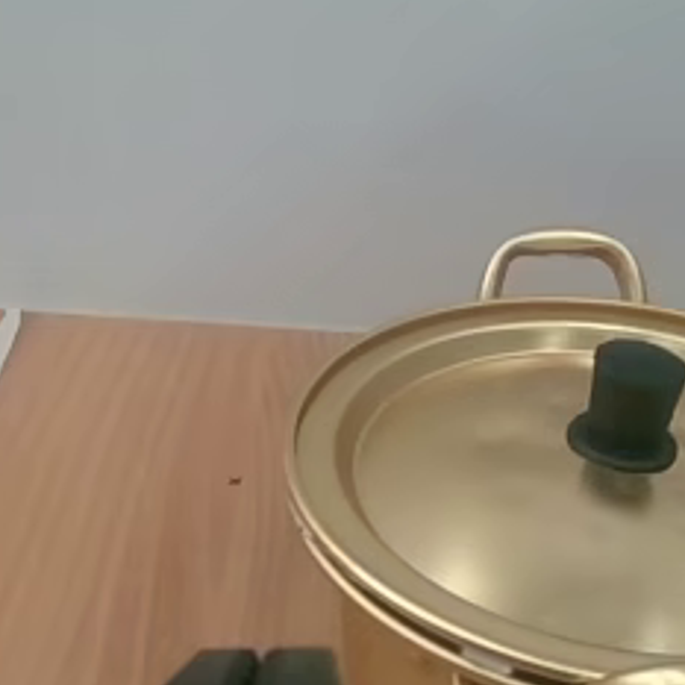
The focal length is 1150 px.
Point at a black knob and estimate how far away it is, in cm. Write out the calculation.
Position in the image: (630, 407)
Opposite edges: (616, 472), (640, 339)
Apparent size = √((640 - 616)² + (472 - 339)²) = 135 px
Physical size ≈ 3.4 cm
Depth = focal length · physical size / apparent size = 1150 · 3.4 / 135 = 29.0 cm
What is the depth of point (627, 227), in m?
0.479
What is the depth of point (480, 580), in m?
0.254
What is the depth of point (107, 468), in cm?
40.9
